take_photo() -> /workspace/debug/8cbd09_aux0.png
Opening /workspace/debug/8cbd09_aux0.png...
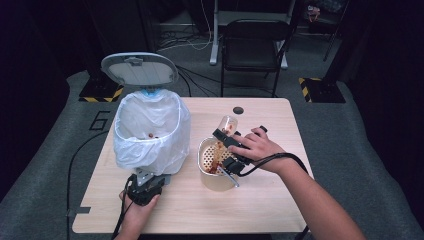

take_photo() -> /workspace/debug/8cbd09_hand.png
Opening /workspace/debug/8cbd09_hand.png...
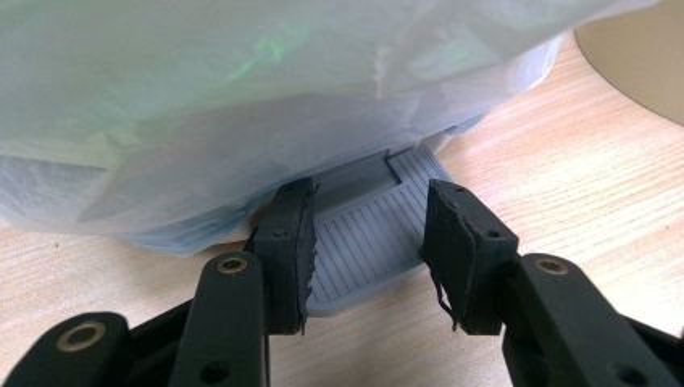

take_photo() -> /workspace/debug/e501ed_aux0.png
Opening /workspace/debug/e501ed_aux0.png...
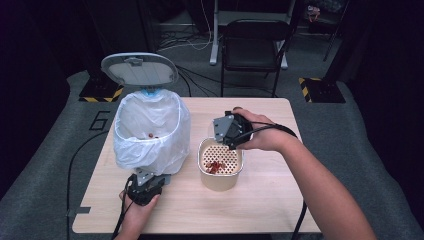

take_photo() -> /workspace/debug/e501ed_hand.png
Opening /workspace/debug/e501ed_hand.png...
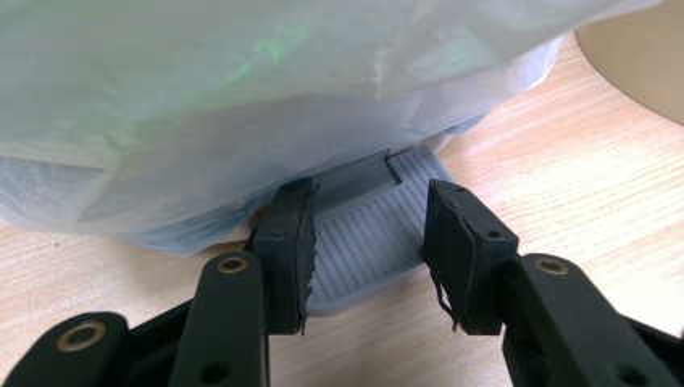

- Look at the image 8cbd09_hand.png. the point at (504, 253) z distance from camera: 7.4 centimeters
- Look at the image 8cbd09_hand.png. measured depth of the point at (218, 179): 8.1 centimeters
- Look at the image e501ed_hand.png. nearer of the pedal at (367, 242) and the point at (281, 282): The point at (281, 282)
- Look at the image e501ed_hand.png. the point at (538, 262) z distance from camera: 7.0 centimeters
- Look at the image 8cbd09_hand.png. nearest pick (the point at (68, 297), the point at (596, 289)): The point at (596, 289)
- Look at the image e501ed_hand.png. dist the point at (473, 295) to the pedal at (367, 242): 4.2 centimeters
